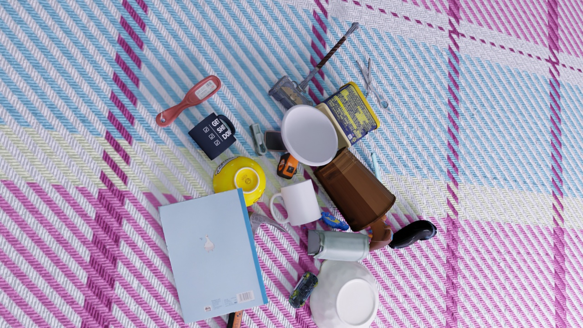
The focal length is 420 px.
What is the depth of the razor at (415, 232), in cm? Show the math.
Edges: (388, 244), (436, 228)
Real span across the view ≈ 13.3 cm
Span in pixels = √((436 - 388)² + (244 - 228)²) = 51 px
Distance = focal length × real span / span in pixels = 420 × 13.3 / 51 = 109.5 cm
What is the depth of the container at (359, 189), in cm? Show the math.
Edges: (331, 161), (379, 219)
Real span across the view ≈ 18.0 cm
Span in pixels = √((379 - 331)² + (219 - 161)²) = 75 px
Distance = focal length × real span / span in pixels = 420 × 18.0 / 75 = 100.8 cm
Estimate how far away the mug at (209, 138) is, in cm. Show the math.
Edges: (200, 147), (231, 121)
Real span across the view ≈ 8.9 cm
Span in pixels = √((231 - 200)² + (147 - 121)²) = 40 px
Distance = focal length × real span / span in pixels = 420 × 8.9 / 40 = 93.5 cm
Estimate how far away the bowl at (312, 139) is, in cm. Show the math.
Edges: (310, 105), (310, 166)
Real span across the view ≈ 13.8 cm
Span in pixels = 166 - 105 = 61 px
Distance = focal length × real span / span in pixels = 420 × 13.8 / 61 = 95.0 cm
